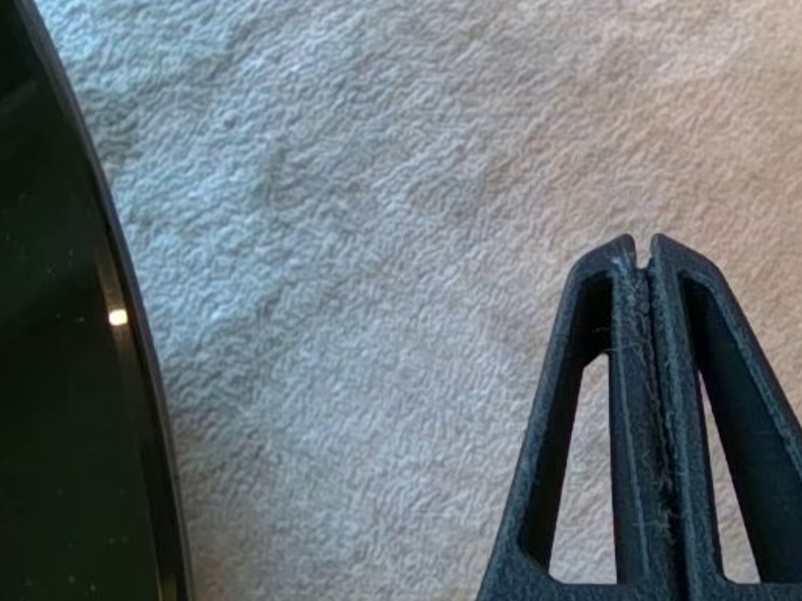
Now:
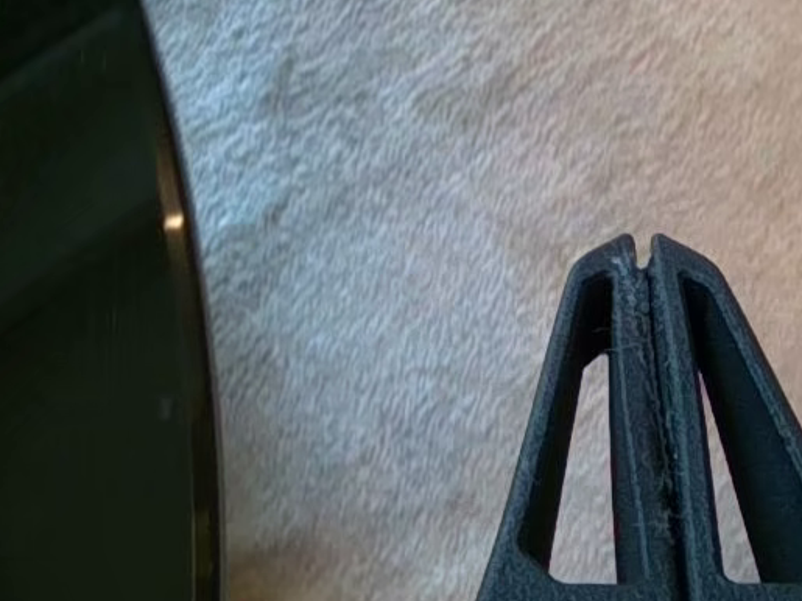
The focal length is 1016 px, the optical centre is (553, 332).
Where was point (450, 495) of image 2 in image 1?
[445, 593]
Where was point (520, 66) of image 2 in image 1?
[515, 156]
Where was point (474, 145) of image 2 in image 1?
[468, 237]
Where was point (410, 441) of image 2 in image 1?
[404, 538]
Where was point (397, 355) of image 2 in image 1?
[391, 451]
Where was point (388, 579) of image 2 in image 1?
out of view
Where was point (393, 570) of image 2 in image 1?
out of view
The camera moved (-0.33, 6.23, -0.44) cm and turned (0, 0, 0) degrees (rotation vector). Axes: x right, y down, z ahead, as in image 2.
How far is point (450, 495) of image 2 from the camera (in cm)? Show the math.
Match in image 1: (445, 593)
Lens distortion: small
Corrected for the turn = (445, 593) rotated by (0, 0, 0) degrees = (445, 593)
Parallax in y = 593 - 495 = 98 px
Pixels from centre = 593 - 332 = 261 px
Depth = (focal length * move down - pixels from centre * move ahead) / parallax = (1016 * 6.23 - 261 * (-0.44)) / 98 = (6329.68 - (-114.84)) / 98 = 6444.52 / 98 = 65.8 cm
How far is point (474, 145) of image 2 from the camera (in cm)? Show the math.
Match in image 1: (468, 237)
Lens distortion: small
Corrected for the turn = (468, 237) rotated by (0, 0, 0) degrees = (468, 237)
Parallax in y = 237 - 145 = 92 px
Pixels from centre = 237 - 332 = -95 px
Depth = (focal length * move down - pixels from centre * move ahead) / parallax = (1016 * 6.23 - (-95) * (-0.44)) / 92 = (6329.68 - 41.8) / 92 = 6287.88 / 92 = 68.3 cm
